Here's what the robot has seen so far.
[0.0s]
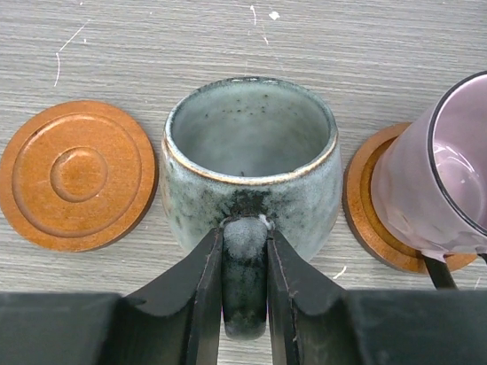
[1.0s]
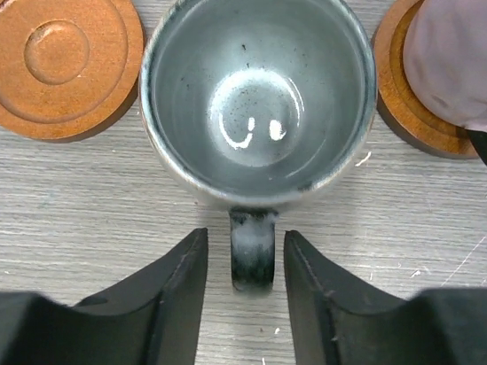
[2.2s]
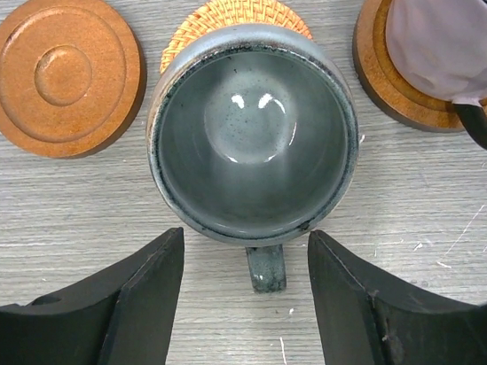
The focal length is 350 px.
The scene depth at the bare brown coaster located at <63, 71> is 9.3 inches.
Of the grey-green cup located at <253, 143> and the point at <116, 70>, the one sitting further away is the point at <116, 70>.
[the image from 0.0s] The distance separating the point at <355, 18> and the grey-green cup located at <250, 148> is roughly 7.2 inches.
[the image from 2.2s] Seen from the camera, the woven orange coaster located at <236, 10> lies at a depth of 8.8 inches.
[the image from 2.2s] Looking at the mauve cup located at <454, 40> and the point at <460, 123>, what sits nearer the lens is the mauve cup located at <454, 40>.
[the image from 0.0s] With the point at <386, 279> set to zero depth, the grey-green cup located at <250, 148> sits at -2.2 inches.
